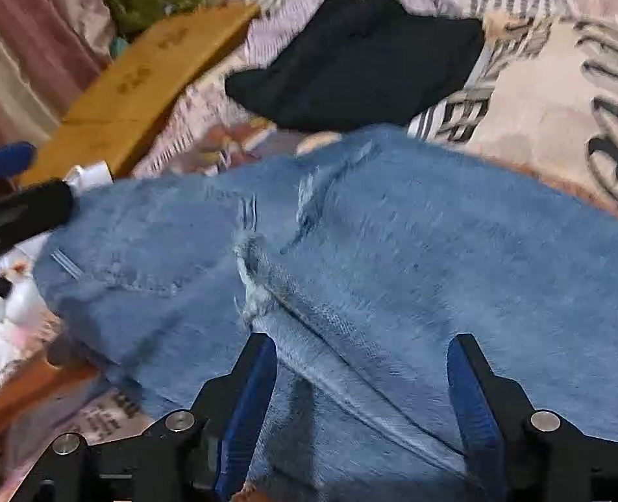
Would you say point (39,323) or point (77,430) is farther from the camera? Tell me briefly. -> Point (39,323), I'd say.
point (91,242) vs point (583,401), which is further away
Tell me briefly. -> Probably point (91,242).
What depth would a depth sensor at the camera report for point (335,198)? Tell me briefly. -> 190 mm, roughly.
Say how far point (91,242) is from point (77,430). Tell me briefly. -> Close to 228 mm.
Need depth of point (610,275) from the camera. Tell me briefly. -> About 148 mm.
